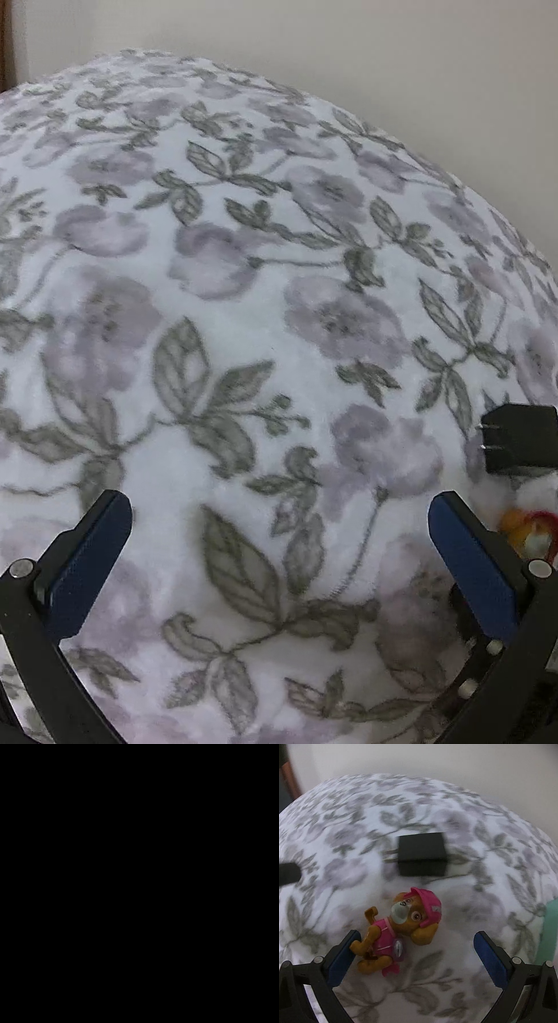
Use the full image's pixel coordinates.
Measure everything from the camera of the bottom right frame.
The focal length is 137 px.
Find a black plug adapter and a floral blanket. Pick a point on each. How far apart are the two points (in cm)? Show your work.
Black plug adapter: at (421, 853), depth ≈ 12.4 cm
Floral blanket: at (342, 828), depth ≈ 18.4 cm
Difference across the image ≈ 14.3 cm
Depth difference = 18.4 - 12.4 = 6.0 cm
Straight-line distance = √(difference across the image² + depth difference²) = √(14.3² + 6.0²) = 15.5 cm
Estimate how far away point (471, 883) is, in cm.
14.1
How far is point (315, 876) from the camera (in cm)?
14.4
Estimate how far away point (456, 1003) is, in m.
0.09
